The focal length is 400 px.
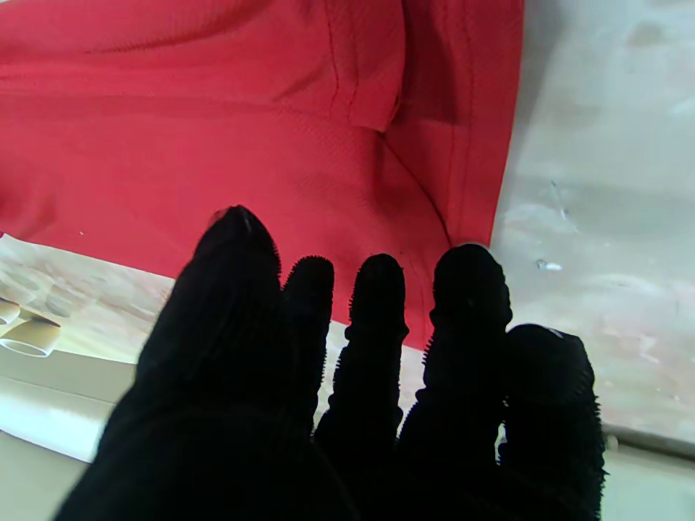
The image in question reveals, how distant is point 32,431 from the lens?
0.55 meters

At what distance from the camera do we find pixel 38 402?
0.57 metres

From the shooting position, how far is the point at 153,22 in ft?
0.45

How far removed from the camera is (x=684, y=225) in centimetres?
14.4

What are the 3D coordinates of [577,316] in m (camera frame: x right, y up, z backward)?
(0.109, -0.027, -0.195)

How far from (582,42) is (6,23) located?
0.21 metres

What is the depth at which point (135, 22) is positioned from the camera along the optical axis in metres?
0.14

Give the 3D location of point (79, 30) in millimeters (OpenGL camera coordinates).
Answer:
(-104, 90, -147)

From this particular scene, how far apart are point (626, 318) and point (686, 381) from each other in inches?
2.27

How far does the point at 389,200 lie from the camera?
169mm

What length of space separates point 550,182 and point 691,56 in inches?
1.97

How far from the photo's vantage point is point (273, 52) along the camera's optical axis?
136 mm

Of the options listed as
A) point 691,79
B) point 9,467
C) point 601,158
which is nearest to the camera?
point 691,79

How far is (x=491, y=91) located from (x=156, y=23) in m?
0.12

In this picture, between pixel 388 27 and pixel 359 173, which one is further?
pixel 359 173

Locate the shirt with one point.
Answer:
[179, 137]

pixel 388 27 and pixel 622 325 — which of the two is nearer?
pixel 388 27

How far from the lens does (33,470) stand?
521mm
